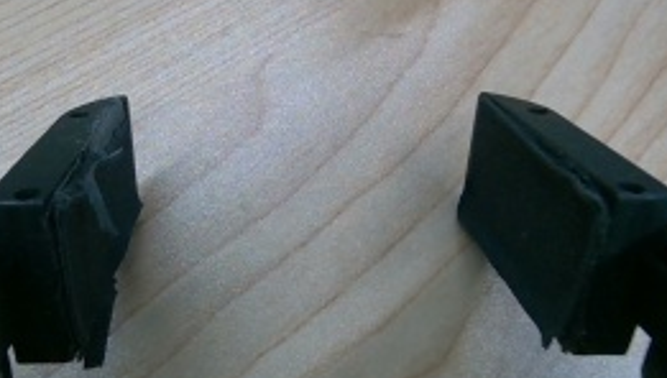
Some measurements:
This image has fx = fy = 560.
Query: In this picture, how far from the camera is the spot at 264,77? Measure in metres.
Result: approx. 0.117m
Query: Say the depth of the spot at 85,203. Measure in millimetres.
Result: approx. 71mm
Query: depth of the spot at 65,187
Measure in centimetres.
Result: approx. 6.7cm
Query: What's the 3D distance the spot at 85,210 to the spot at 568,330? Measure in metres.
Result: approx. 0.066m
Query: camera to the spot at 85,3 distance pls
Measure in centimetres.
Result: approx. 11.9cm
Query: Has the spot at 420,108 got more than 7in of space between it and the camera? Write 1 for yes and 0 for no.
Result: 0
